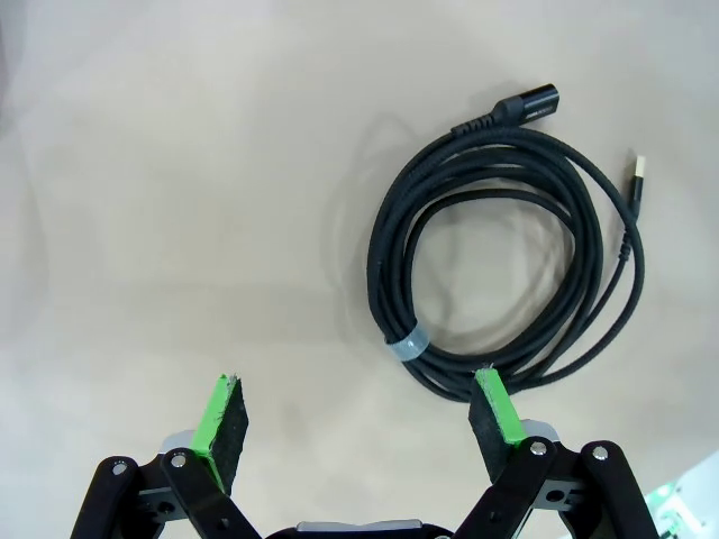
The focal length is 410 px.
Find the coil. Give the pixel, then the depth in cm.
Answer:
(511, 304), 19.6 cm

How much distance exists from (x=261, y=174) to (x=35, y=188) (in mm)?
134

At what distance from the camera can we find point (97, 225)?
6.96 inches

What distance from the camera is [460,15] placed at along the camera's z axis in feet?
0.55

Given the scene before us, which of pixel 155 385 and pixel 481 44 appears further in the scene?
pixel 155 385

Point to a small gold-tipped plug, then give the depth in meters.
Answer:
(637, 181), 0.179 meters

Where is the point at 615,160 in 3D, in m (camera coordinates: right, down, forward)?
(0.140, -0.064, 0.185)

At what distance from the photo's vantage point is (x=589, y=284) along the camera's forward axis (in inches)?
7.36

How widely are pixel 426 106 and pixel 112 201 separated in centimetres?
15.9

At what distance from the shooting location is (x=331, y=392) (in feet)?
0.66

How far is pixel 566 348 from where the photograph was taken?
0.19 metres

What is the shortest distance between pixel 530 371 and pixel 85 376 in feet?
0.81

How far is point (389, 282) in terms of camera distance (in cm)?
17.8

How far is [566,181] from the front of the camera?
0.17m

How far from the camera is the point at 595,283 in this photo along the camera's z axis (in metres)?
0.18

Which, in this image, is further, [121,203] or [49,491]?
[49,491]

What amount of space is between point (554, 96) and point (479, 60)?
0.132 feet

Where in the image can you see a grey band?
(407, 343)

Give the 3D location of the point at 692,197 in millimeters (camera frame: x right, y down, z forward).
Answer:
(212, -51, 192)
